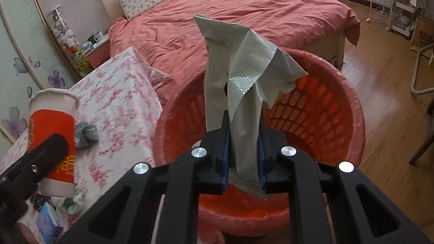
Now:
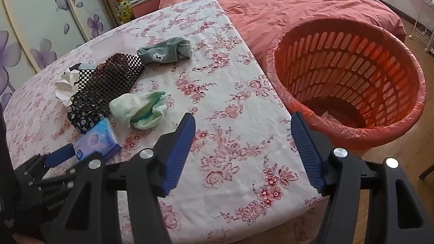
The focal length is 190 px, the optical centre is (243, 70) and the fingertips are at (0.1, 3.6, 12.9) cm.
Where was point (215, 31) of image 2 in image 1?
[119, 103]
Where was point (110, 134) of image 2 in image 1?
[51, 218]
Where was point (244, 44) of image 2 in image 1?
[139, 115]
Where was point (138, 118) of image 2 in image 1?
[69, 204]
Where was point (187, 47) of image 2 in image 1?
[90, 132]
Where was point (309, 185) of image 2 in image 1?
out of view
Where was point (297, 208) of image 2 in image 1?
out of view
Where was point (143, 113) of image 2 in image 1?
[69, 201]
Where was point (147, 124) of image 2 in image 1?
[72, 211]
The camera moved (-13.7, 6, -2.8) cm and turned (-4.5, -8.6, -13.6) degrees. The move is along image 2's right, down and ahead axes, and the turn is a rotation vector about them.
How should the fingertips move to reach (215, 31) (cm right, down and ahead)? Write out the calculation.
Same point in image 1: (119, 103)
Lens distortion: too large to triangulate
Depth ≈ 35.7 cm
Right of the camera ≈ -5.5 cm
Down from the camera ≈ -7.5 cm
From the fingertips = (right, down, depth) − fingertips = (-5.5, -7.5, 35.7) − (0.1, 3.6, 12.9) = (-5.6, -11.1, 22.8) cm
If I closed now, would that point be between the fingertips? no
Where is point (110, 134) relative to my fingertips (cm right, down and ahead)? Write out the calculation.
Same point in image 1: (51, 218)
Lens distortion: too large to triangulate
Depth ≈ 17.8 cm
Right of the camera ≈ -16.1 cm
Down from the camera ≈ 7.7 cm
From the fingertips = (right, down, depth) − fingertips = (-16.1, 7.7, 17.8) − (0.1, 3.6, 12.9) = (-16.2, 4.1, 4.9) cm
If I closed now, would that point be between the fingertips? no
